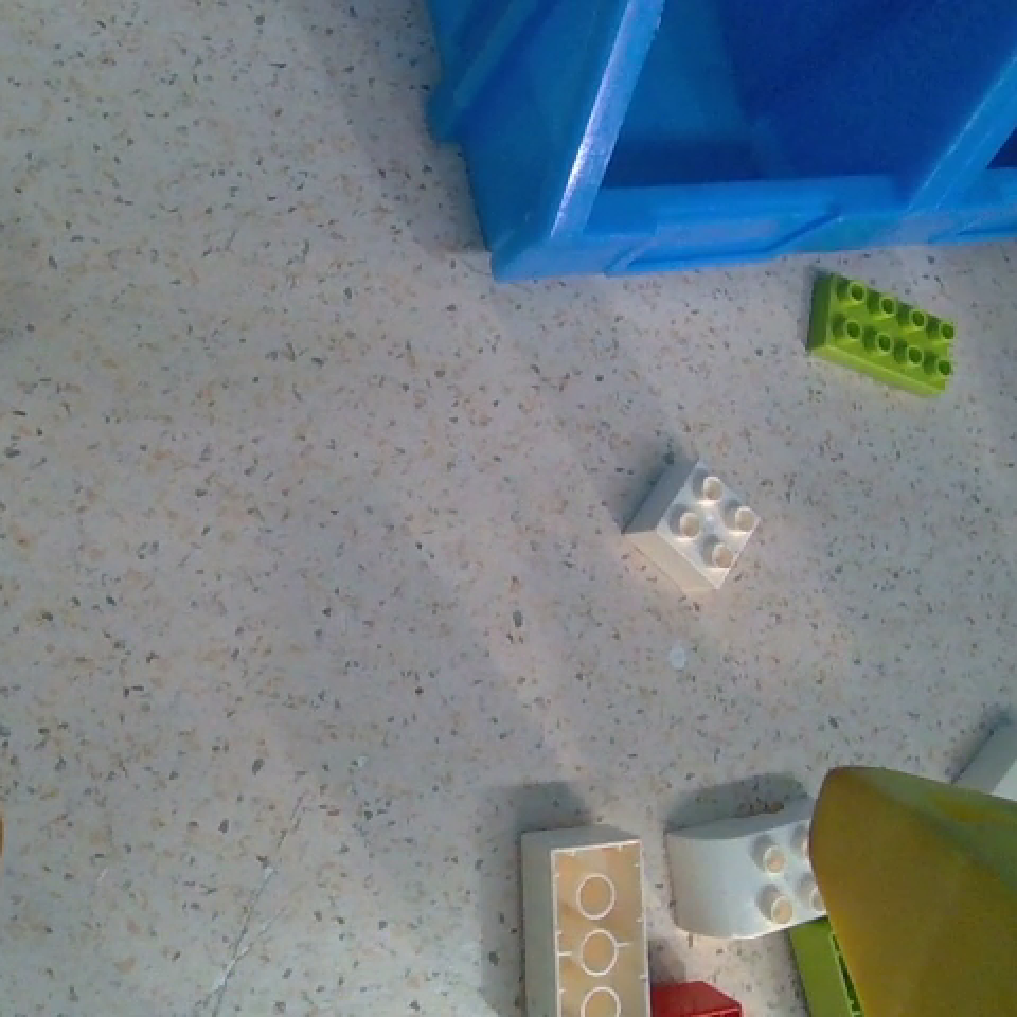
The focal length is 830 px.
need width of the green lego @ 871,333
[cm]
3cm.

how far apart the green lego @ 871,333 and the blue bin @ 844,96
[cm]
9cm.

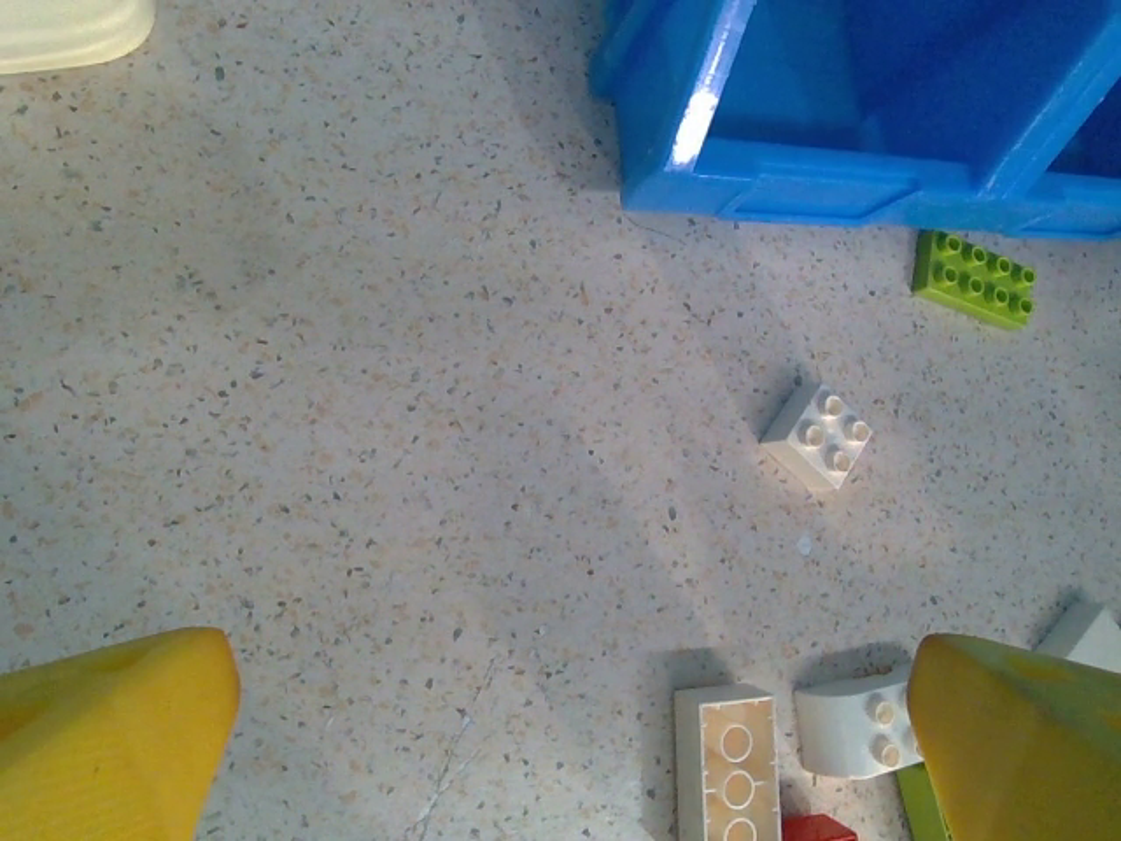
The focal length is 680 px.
how far apart the green lego @ 958,275 and the blue bin @ 818,113
[cm]
10cm.

